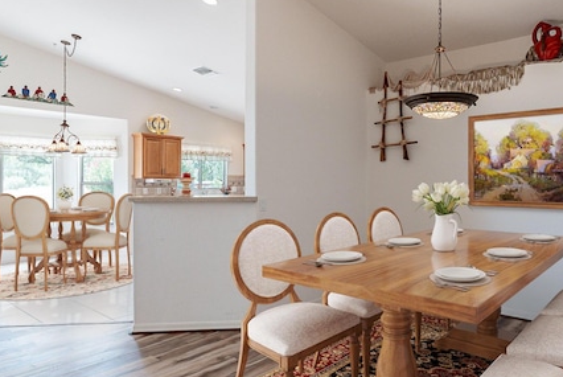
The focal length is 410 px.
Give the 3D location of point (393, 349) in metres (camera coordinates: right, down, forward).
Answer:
(0.52, 0.74, 1.84)

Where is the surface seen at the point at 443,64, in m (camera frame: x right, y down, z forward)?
(1.77, -1.36, 4.23)

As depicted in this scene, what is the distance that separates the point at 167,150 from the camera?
25.1 feet

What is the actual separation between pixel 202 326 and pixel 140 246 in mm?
802

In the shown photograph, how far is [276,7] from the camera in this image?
3446mm

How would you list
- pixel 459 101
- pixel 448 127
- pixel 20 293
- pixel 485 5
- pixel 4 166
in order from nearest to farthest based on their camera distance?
1. pixel 459 101
2. pixel 485 5
3. pixel 448 127
4. pixel 20 293
5. pixel 4 166

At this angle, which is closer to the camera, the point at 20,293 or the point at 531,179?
the point at 531,179

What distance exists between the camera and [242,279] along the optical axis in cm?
218

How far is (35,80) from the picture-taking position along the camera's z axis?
6379 millimetres

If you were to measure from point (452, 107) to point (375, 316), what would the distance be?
1376mm

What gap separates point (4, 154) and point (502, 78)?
22.8 ft

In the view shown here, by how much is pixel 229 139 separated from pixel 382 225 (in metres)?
6.47

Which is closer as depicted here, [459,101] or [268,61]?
[459,101]

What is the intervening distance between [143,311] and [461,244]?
2.48 meters

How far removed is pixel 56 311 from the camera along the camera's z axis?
4143mm

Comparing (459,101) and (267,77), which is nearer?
(459,101)

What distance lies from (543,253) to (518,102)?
191cm

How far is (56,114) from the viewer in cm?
683

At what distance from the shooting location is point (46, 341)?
3341mm

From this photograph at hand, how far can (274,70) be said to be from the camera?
3.45 m

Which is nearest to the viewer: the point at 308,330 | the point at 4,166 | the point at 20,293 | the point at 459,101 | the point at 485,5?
the point at 308,330

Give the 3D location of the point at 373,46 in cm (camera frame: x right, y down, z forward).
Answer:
(105, -160, 448)

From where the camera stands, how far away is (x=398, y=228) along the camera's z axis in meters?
3.22
